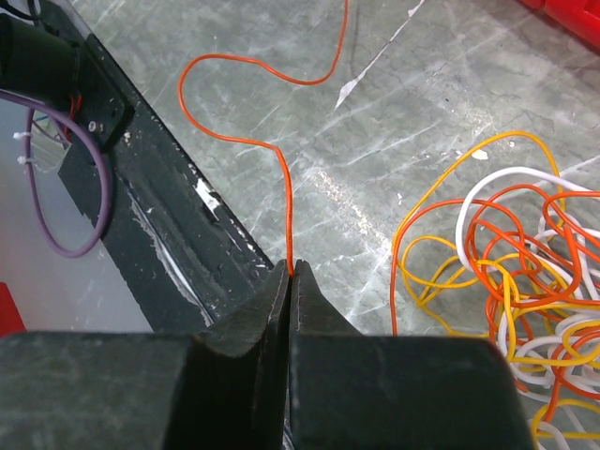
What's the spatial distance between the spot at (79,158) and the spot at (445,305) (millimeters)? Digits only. 351
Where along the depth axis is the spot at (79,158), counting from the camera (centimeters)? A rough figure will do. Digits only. 35
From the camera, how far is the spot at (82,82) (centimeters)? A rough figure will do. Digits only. 35
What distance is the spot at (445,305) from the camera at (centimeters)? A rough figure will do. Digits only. 19
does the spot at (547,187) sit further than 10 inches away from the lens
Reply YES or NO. NO.
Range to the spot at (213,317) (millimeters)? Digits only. 267
